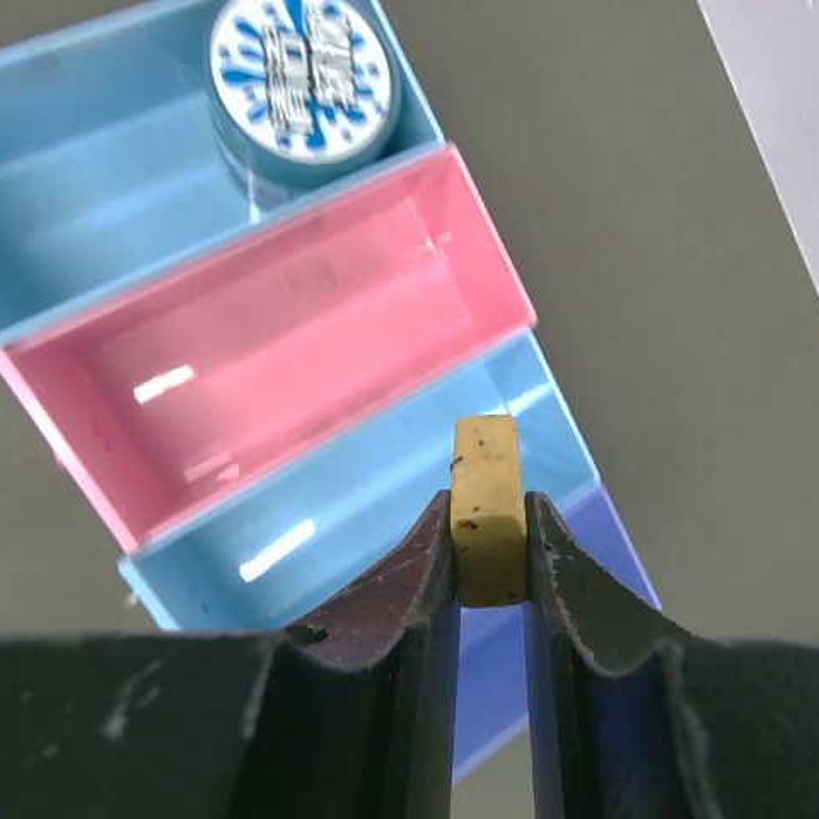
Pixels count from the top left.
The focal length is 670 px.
Input: How broad is the tan eraser located at (485, 493)?
Output: 1.4 centimetres
Input: What's the as-the-crow-flies distance from the blue tape roll located at (299, 77) to the tan eraser located at (485, 493)?
Output: I'd say 17.2 centimetres.
Input: Tell me how far into the scene the blue tape roll located at (299, 77) sits, measured from the camera.
Output: Around 22.3 centimetres.
